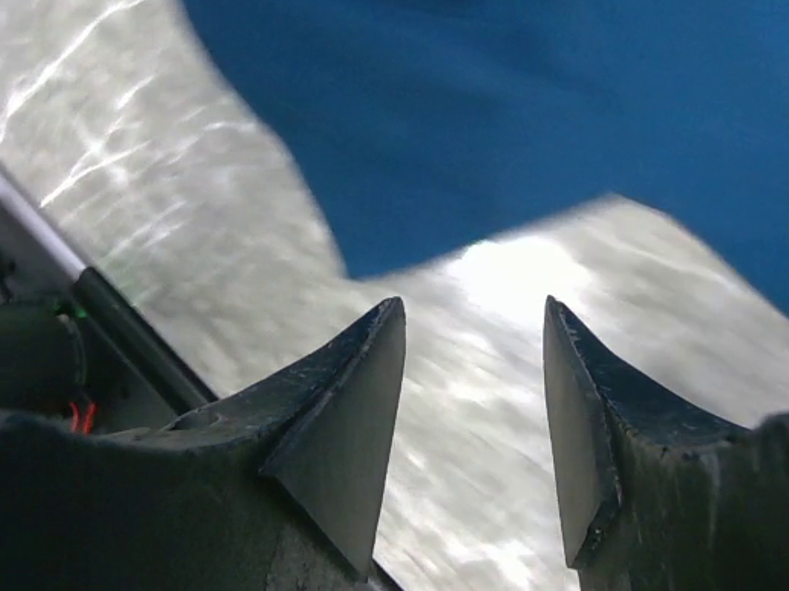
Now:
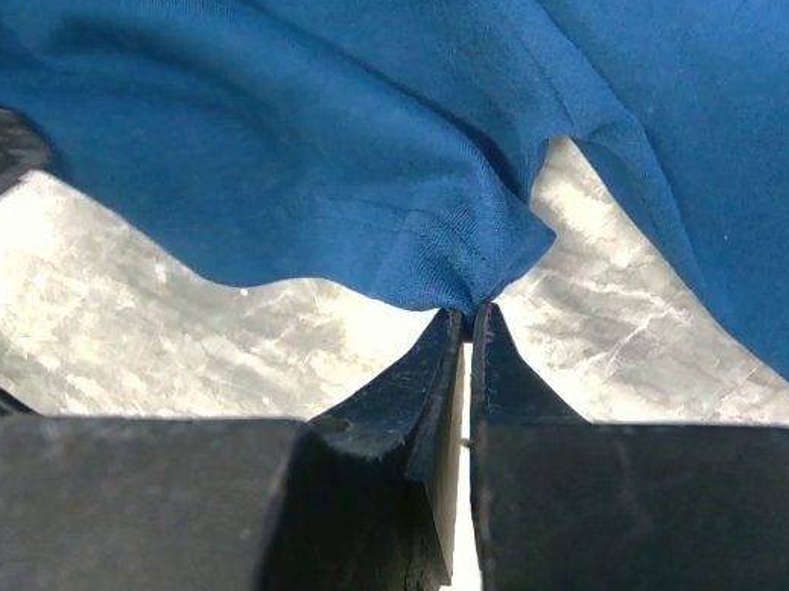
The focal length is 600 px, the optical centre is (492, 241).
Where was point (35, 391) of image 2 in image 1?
[182, 330]
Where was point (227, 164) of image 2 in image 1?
[402, 147]
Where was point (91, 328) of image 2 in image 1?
[248, 278]
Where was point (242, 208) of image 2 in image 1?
[406, 181]
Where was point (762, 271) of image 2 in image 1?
out of view
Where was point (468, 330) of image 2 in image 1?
on the gripper
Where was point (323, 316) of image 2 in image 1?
[448, 278]
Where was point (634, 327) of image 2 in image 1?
[704, 301]
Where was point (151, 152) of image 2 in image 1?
[346, 133]
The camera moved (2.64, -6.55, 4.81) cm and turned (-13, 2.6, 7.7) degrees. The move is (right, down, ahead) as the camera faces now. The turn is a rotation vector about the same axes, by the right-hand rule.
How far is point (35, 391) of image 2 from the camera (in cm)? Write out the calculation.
Match in image 1: (182, 330)
Lens distortion: small
With the camera's turn undone = (182, 330) rotated by (13, -2.6, -7.7) degrees = (158, 237)
Parallax in y = 237 − 391 = -154 px
Pixels from centre = 237 − 241 = -4 px
Depth = (focal length × move down − pixels from centre × move ahead) / parallax = (600 × (-6.55) − (-4) × 4.81) / (-154) = (-3930 − (-19.24)) / (-154) = -3910.76 / (-154) = 25.4 cm
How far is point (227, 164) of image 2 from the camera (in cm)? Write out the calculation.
Match in image 1: (402, 147)
Lens distortion: small
With the camera's turn undone = (402, 147) rotated by (13, -2.6, -7.7) degrees = (345, 15)
Parallax in y = 15 − 164 = -149 px
Pixels from centre = 15 − 241 = -226 px
Depth = (focal length × move down − pixels from centre × move ahead) / parallax = (600 × (-6.55) − (-226) × 4.81) / (-149) = (-3930 − (-1087.06)) / (-149) = -2842.94 / (-149) = 19.1 cm
